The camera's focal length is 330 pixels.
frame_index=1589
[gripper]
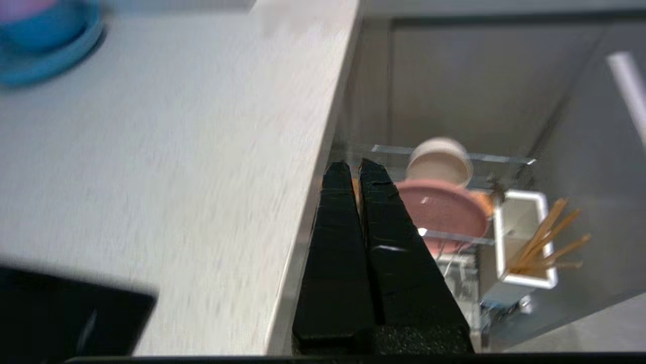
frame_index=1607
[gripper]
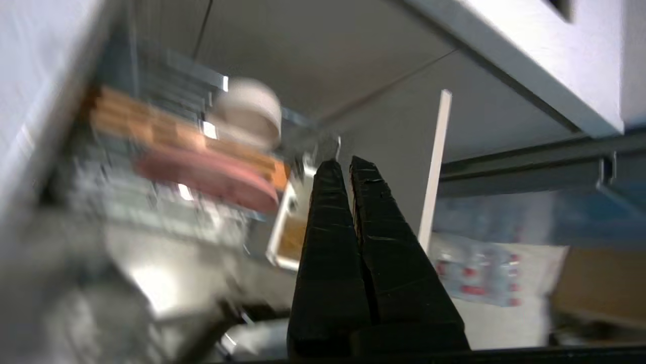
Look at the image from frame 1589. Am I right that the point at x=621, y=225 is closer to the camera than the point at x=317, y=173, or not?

No.

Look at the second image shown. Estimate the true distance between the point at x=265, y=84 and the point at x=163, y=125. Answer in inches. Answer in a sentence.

The distance of the point at x=265, y=84 from the point at x=163, y=125 is about 9.7 inches.

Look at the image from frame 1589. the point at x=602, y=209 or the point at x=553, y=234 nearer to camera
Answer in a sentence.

The point at x=602, y=209 and the point at x=553, y=234 differ in depth, and the closer of them is the point at x=602, y=209.

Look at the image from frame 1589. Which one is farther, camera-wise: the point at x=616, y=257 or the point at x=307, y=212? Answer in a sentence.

Between the point at x=616, y=257 and the point at x=307, y=212, the more distant from the lens is the point at x=616, y=257.

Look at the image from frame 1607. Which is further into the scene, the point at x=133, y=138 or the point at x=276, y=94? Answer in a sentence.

Between the point at x=276, y=94 and the point at x=133, y=138, the one that lies farther from the camera is the point at x=276, y=94.

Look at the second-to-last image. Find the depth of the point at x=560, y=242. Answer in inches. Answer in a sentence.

The distance between the camera and the point at x=560, y=242 comes out to 20.0 inches.

